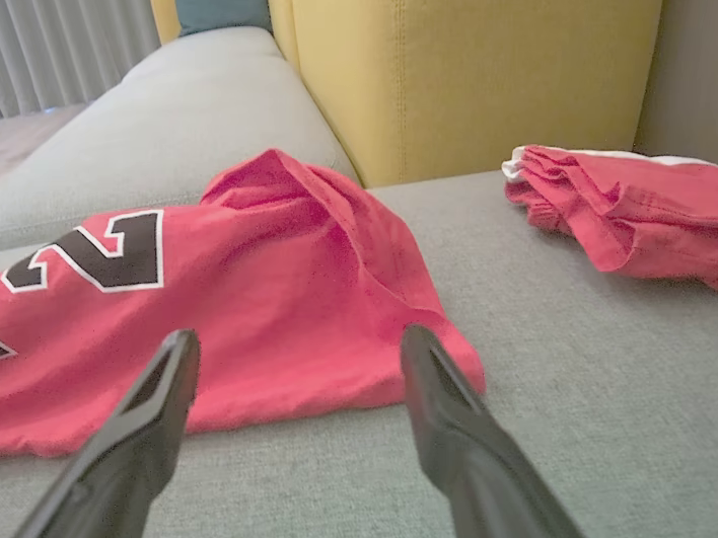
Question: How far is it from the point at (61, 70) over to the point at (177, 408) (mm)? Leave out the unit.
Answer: 4093

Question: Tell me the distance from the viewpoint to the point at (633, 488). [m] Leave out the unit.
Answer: 0.192

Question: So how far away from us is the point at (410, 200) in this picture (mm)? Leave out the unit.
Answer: 436

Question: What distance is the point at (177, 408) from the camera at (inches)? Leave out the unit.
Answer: 3.4

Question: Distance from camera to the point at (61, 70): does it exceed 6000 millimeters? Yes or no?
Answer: No

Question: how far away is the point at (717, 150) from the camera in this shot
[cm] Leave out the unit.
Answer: 56.6

